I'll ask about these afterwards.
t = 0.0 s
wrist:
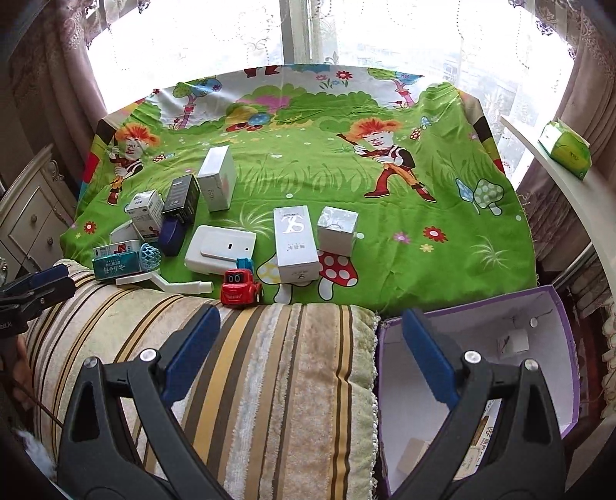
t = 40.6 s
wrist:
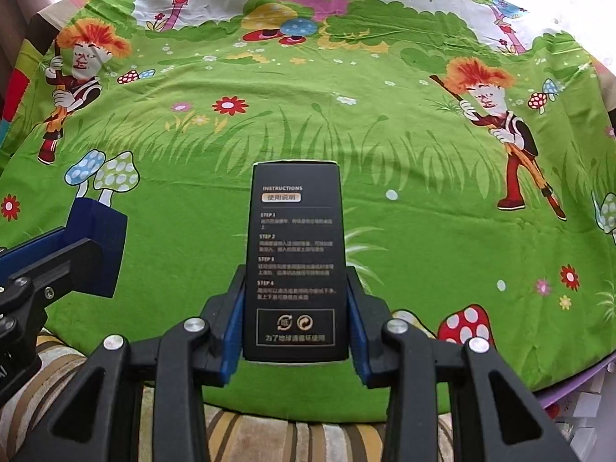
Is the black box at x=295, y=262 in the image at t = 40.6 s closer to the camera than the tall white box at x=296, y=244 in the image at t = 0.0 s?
Yes
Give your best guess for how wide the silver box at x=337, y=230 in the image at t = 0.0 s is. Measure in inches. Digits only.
1.6
